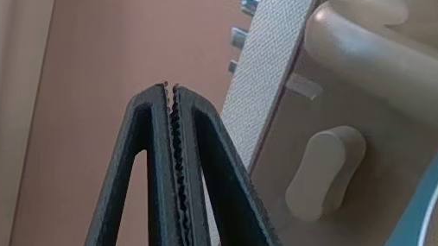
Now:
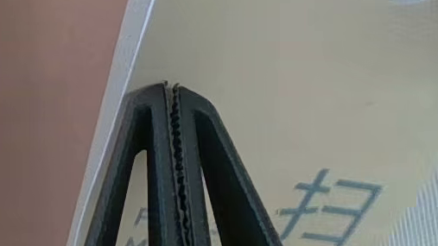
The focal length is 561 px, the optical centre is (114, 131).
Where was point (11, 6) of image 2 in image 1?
[104, 100]
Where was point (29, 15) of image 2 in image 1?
[120, 111]
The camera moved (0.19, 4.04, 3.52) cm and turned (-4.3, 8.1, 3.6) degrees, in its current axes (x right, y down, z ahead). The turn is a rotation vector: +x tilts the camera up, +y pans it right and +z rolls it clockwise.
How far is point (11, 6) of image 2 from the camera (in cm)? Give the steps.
Same point in image 1: (104, 100)
Lens distortion: small
Without the rotation = (104, 100) rotated by (4.3, -8.1, -3.6) degrees = (20, 60)
Shift in y = 60 − 6 = 54 px
Pixels from centre = 60 − 131 = -71 px
Depth = (focal length × move down − pixels from centre × move ahead) ÷ shift = (561 × 4.04 − (-71) × 3.52) ÷ 54 = (2266.44 − (-249.92)) ÷ 54 = 2516.36 ÷ 54 = 46.6 cm
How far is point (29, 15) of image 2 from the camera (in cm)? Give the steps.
Same point in image 1: (120, 111)
Lens distortion: small
Without the rotation = (120, 111) rotated by (4.3, -8.1, -3.6) degrees = (37, 70)
Shift in y = 70 − 15 = 55 px
Pixels from centre = 70 − 131 = -61 px
Depth = (focal length × move down − pixels from centre × move ahead) ÷ shift = (561 × 4.04 − (-61) × 3.52) ÷ 55 = (2266.44 − (-214.72)) ÷ 55 = 2481.16 ÷ 55 = 45.1 cm
